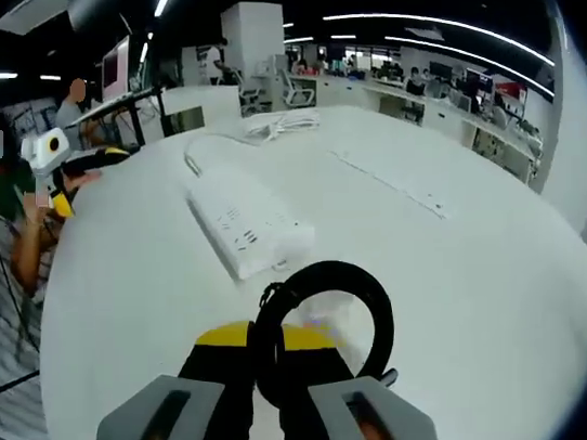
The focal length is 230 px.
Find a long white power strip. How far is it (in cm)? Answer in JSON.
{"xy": [258, 235], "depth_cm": 23.0}
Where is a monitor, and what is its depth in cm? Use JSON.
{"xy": [115, 62], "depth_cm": 62.8}
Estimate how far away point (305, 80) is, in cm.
290.1
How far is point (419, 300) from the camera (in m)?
0.185
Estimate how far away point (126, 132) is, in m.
1.491
